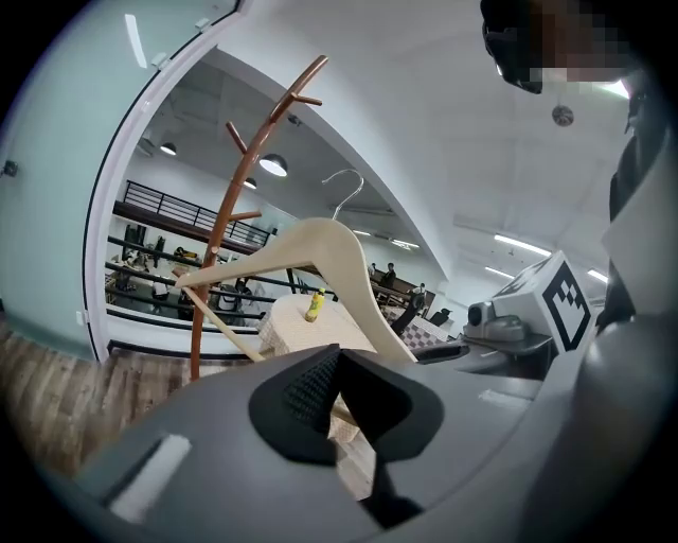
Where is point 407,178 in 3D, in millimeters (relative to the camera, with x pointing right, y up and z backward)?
(994, 1337, -2084)

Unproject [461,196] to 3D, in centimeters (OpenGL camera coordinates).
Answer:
(280.2, 167.2, -299.5)

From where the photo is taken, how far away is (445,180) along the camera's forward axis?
9.051 feet

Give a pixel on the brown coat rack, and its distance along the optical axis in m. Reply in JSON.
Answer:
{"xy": [231, 200], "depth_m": 0.355}

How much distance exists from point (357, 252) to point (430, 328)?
263.1cm

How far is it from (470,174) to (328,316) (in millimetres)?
3448

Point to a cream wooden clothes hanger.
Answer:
[317, 246]

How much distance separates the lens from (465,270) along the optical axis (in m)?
5.80

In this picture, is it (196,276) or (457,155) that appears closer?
(196,276)

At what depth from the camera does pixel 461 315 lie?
18.386 feet

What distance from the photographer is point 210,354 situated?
3.319 ft

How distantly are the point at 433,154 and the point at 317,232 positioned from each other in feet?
10.28

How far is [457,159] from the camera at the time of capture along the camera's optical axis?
6.960ft

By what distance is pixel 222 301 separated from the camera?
5.45 metres

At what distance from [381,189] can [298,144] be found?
3346mm

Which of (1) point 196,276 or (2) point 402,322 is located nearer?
(1) point 196,276

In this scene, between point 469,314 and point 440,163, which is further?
point 440,163

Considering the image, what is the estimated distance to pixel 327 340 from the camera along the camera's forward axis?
0.79 meters

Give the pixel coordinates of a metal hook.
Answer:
[359,188]

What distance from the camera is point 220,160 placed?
4098 mm

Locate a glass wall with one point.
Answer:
(63, 191)
